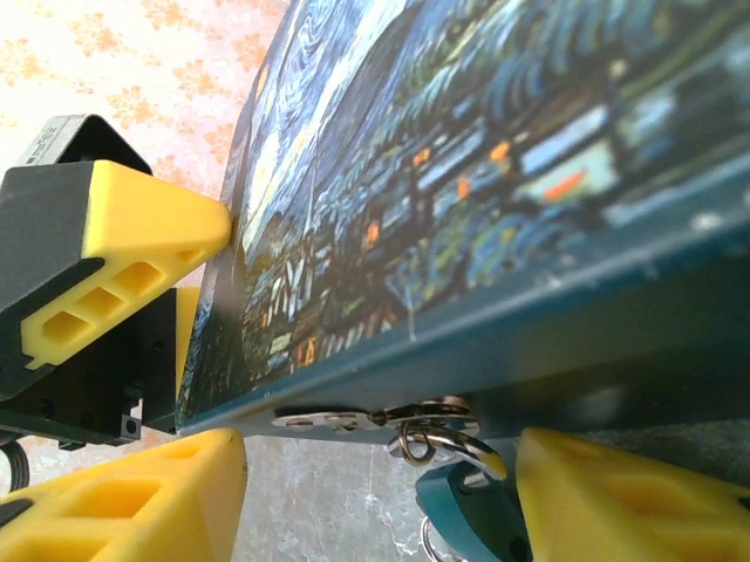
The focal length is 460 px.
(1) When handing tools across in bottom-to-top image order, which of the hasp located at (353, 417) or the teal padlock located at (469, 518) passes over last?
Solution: the hasp
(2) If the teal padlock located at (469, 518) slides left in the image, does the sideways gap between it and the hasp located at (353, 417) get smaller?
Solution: yes
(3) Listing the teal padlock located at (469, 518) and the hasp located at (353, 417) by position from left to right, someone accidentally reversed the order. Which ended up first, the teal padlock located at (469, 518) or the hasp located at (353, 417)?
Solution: the teal padlock
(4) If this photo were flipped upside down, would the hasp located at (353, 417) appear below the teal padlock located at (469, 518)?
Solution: yes
